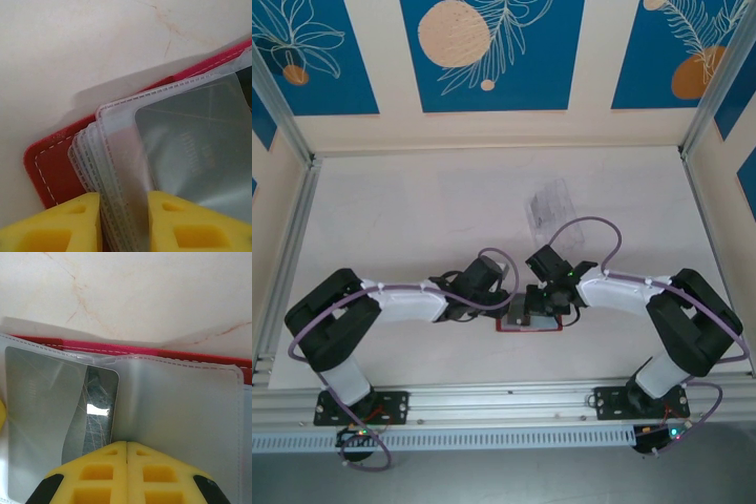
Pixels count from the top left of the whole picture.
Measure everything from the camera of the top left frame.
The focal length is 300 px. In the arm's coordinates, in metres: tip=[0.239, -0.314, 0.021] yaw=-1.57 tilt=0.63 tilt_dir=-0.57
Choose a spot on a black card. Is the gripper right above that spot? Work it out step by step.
Black card: pixel (219, 149)
Spot straight below the gripper: (124, 207)
Offset right in the picture ~ 0.030 m
Offset up in the picture ~ 0.017 m
Picture right, in the arm's axes = (cos(yaw), sin(yaw)) = (cos(-1.57), sin(-1.57)) = (0.001, -1.000)
Picture up, in the arm's axes = (-sin(yaw), cos(yaw)) = (1.000, 0.001)
Move = offset right * picture right + offset up * picture up = 0.030 * (0.001, -1.000) + 0.017 * (1.000, 0.001) = (0.017, -0.030) m
Goal = tip + move = (0.239, -0.314) + (0.017, -0.030) = (0.256, -0.344) m
Length of the move = sqrt(0.017**2 + (-0.030)**2) = 0.034 m
Lined up (within 0.02 m)? 0.034 >= 0.02, so no
